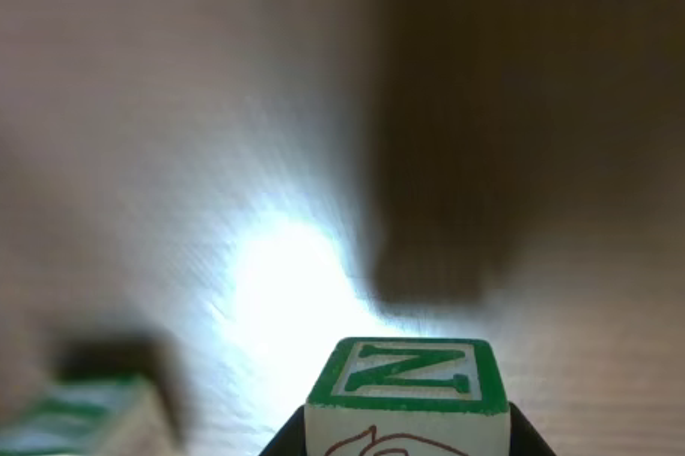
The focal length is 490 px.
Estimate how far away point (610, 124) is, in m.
0.10
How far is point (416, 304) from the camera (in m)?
0.12
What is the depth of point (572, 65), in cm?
9.9
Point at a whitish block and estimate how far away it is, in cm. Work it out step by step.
Location: (407, 408)
Opposite edges: (306, 440), (508, 440)
Apparent size = 508 - 306 = 202 px
Actual size: about 3.1 cm
Distance = focal length * actual size / apparent size = 490 * 3.1 / 202 = 7.5 cm
